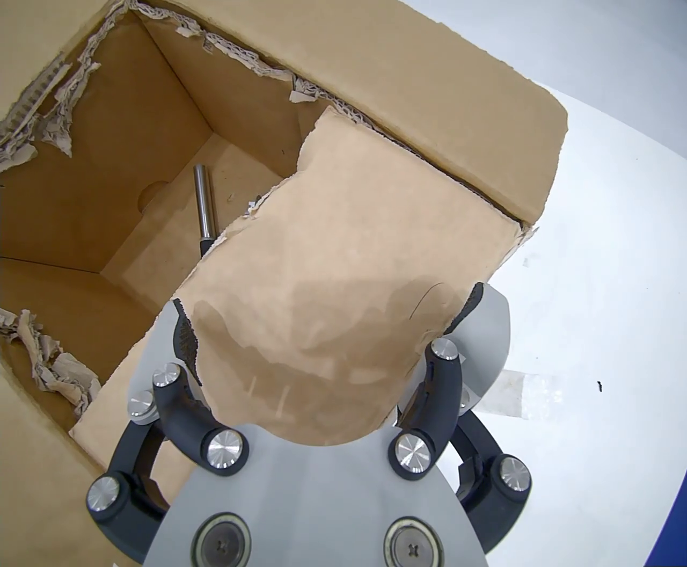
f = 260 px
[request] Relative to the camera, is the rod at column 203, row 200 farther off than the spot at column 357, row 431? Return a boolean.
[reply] True
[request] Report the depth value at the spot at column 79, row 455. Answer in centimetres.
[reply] Roughly 11.9 centimetres
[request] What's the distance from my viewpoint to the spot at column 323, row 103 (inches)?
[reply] Roughly 5.8 inches
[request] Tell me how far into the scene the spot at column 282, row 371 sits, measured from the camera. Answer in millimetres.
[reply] Roughly 128 millimetres
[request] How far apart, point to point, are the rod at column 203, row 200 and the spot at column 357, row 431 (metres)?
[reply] Roughly 0.283 metres
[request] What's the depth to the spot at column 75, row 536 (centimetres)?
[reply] Roughly 11.0 centimetres
